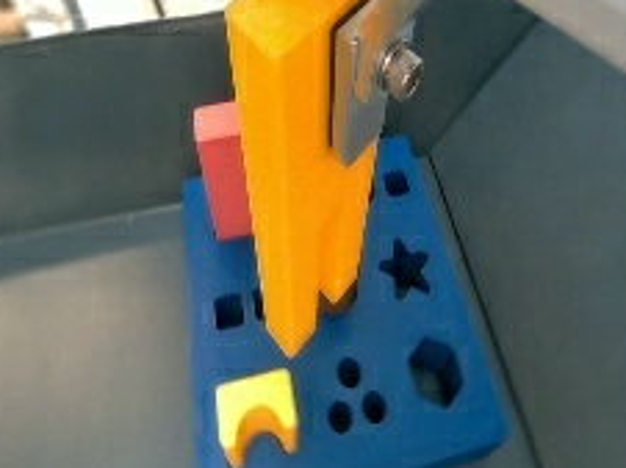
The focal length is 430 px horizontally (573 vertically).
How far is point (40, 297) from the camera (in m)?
0.412
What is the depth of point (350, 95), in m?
0.129
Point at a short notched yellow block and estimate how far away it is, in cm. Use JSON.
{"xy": [264, 402], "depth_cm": 27.6}
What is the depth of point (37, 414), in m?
0.364
